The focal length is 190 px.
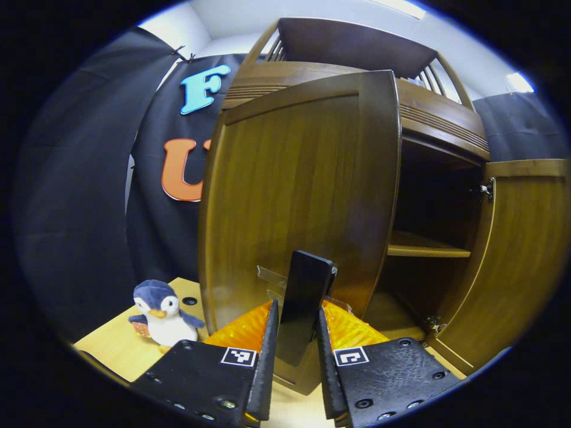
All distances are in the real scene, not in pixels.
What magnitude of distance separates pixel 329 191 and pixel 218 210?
0.570ft

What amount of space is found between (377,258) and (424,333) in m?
0.472

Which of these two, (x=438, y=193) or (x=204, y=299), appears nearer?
(x=204, y=299)

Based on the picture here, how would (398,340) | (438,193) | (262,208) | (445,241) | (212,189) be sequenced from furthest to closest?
(438,193) → (445,241) → (212,189) → (262,208) → (398,340)

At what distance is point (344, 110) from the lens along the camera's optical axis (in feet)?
0.414

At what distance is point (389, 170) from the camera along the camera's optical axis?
0.107 metres

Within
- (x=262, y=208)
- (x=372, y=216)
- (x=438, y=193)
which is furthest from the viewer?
(x=438, y=193)

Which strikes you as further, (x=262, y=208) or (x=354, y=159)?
(x=262, y=208)

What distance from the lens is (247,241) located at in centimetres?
21.4

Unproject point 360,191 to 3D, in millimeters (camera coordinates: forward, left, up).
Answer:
(123, -51, 18)

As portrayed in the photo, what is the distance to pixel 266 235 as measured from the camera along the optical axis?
0.194m

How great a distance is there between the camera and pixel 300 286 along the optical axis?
0.115 m

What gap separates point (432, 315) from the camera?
1.010ft

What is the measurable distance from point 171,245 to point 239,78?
756 mm

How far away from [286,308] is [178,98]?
1.008 metres

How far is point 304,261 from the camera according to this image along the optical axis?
11.6cm

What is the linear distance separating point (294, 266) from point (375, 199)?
0.074m

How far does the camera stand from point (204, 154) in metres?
0.696

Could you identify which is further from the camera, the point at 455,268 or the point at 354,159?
the point at 455,268

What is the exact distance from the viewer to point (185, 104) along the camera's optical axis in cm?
65.0

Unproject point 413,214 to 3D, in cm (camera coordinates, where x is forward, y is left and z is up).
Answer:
(50.6, -40.2, 0.1)

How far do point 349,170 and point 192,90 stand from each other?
96.0cm

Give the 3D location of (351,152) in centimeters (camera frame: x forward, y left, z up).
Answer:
(12.6, -4.7, 5.1)
